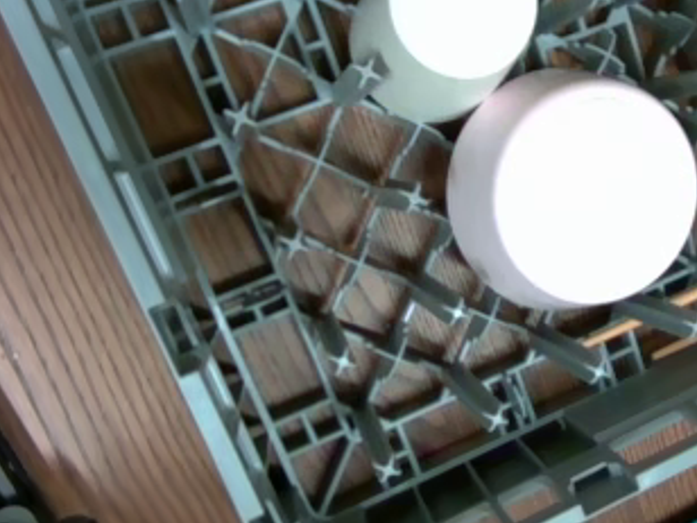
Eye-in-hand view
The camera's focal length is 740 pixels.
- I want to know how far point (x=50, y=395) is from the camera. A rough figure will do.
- 39 centimetres
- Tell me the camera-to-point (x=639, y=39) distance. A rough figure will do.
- 38 centimetres
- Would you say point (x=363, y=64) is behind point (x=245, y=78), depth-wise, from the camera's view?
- no
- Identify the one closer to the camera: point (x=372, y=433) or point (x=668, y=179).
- point (x=668, y=179)
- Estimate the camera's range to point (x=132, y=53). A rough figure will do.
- 36 centimetres
